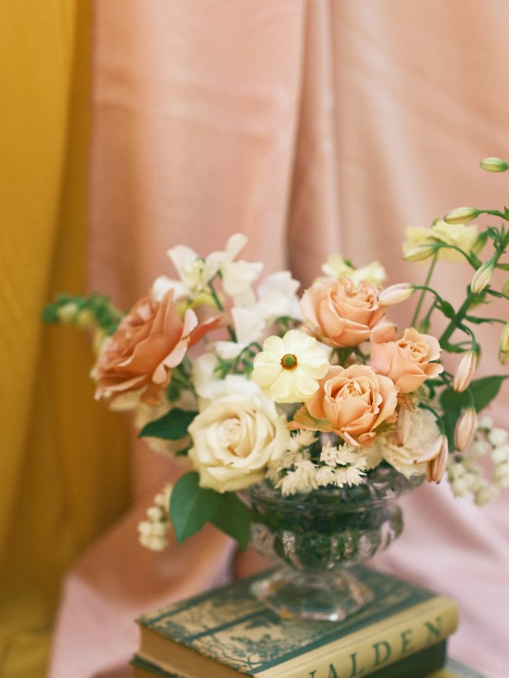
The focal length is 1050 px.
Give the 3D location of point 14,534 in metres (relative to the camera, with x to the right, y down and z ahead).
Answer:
(-0.31, 0.25, 1.33)

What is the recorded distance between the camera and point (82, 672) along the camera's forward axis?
1182 mm

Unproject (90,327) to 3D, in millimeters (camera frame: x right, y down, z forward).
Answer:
(-190, -14, 1216)

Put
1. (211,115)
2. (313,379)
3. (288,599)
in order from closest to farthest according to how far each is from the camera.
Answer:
(313,379) < (288,599) < (211,115)

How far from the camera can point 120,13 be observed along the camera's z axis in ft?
3.95

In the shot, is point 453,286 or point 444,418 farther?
point 453,286

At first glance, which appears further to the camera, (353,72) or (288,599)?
(353,72)

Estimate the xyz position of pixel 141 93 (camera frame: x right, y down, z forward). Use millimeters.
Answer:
(-129, -279, 1216)

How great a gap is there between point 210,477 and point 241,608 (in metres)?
0.22

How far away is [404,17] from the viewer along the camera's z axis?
1311 millimetres

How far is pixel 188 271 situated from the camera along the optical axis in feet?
3.31

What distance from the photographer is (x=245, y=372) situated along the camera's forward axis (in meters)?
1.01

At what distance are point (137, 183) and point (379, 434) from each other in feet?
1.62

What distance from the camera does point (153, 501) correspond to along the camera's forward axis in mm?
1283

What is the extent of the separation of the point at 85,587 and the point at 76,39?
664 mm

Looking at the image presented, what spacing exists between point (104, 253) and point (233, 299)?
278 millimetres

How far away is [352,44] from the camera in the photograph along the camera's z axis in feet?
4.26

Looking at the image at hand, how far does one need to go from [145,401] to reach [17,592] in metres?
0.49

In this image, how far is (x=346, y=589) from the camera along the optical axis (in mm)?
1067

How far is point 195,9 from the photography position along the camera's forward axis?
122 centimetres

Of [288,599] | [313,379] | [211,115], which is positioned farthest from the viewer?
[211,115]

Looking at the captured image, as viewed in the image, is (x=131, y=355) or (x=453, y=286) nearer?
(x=131, y=355)

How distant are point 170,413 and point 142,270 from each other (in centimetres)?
30
